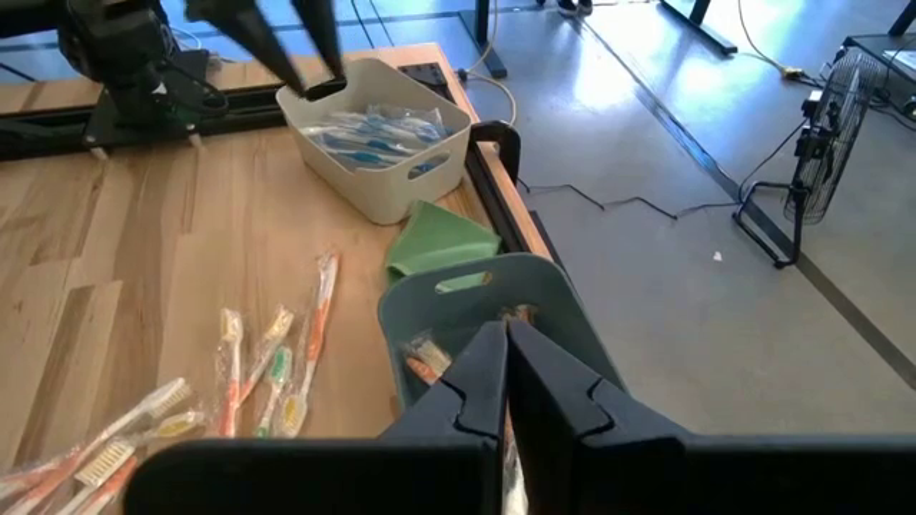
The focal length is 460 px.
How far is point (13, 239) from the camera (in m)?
0.46
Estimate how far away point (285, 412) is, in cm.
35.3
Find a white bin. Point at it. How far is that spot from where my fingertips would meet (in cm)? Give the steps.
Where the fingertips would meet: pixel (510, 335), depth ≈ 10.9 cm
White bin: pixel (379, 192), depth ≈ 45.2 cm
Ahead = object depth - fingertip depth = 45.2 - 10.9 = 34.3 cm
Right of the fingertips ≈ -9.5 cm
Down from the fingertips ≈ -8.2 cm
Total distance = sqrt(ahead^2 + right^2 + down^2) = sqrt(34.3^2 + (-9.5)^2 + (-8.2)^2) = 36.5 cm
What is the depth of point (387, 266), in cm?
44.3
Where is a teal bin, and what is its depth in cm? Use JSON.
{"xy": [434, 309], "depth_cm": 37.3}
